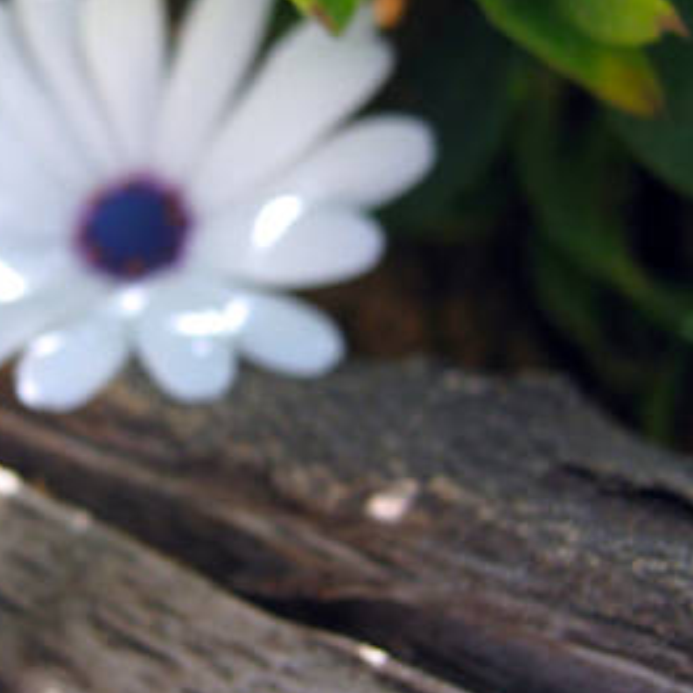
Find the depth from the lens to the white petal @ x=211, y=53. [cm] The depth is 21.2 cm.
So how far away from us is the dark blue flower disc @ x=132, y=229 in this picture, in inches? The depth is 8.7 in.
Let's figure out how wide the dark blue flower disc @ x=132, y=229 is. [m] 0.012 m
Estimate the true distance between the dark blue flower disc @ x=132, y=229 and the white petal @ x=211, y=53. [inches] About 0.9 in.
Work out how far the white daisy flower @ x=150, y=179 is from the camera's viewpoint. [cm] Its depth is about 22.3 cm.
